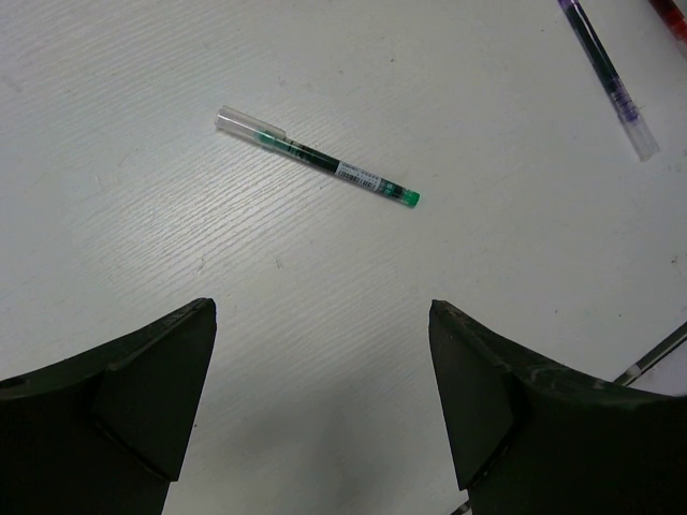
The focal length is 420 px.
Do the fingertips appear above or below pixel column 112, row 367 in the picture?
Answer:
In the picture, the fingertips are above pixel column 112, row 367.
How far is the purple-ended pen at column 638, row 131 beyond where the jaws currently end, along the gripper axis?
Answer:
Still 20.1 centimetres.
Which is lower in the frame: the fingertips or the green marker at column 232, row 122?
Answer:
In the frame, the fingertips appear lower than the green marker at column 232, row 122.
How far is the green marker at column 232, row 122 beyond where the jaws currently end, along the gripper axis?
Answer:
Still 16.1 centimetres.
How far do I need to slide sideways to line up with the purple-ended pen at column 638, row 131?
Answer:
My estimate is 23.7 centimetres to the right.
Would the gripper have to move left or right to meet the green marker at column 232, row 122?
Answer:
Easy: left.
